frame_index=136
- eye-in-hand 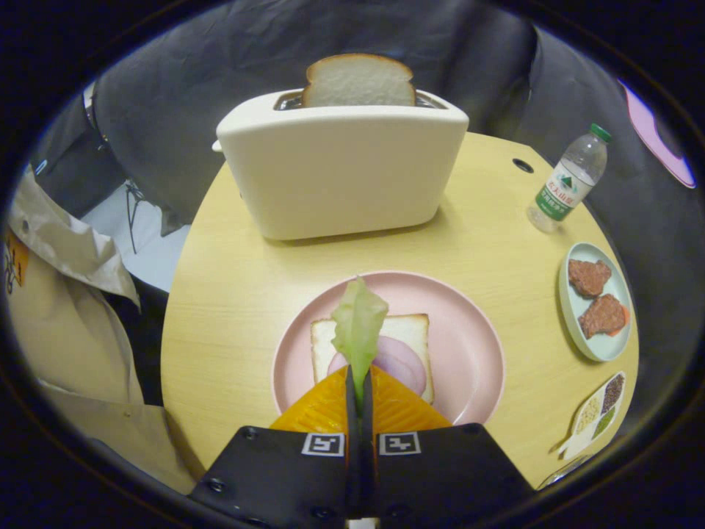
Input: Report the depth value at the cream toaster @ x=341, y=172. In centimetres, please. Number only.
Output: 18.0
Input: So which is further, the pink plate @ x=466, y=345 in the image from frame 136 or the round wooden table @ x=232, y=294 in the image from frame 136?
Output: round wooden table
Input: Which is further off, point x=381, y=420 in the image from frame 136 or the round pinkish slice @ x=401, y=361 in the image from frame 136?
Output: round pinkish slice @ x=401, y=361 in the image from frame 136
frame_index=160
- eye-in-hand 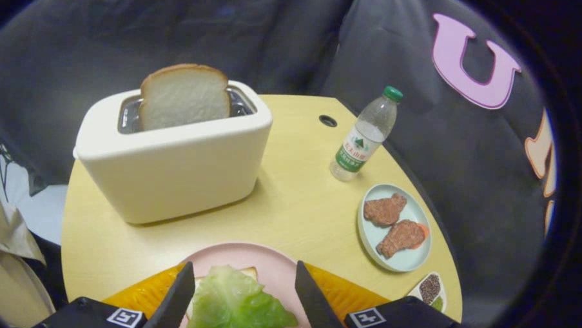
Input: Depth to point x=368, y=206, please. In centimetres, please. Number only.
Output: 36.5
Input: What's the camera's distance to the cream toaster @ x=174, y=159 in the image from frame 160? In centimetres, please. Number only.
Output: 17.7
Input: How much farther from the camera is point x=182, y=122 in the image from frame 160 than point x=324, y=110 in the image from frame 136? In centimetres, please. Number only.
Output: 6.3
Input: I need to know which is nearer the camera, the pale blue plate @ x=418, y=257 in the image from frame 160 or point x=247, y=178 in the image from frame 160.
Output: point x=247, y=178 in the image from frame 160
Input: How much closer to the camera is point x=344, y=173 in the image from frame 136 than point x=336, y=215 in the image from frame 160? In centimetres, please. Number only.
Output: 18.0
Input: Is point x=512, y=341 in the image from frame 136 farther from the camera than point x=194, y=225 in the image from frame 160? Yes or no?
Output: No.
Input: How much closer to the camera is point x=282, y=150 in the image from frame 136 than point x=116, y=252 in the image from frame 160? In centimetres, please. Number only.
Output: 4.0
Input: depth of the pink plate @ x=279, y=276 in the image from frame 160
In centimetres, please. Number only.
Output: 23.9
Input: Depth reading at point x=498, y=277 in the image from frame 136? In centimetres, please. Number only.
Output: 24.6
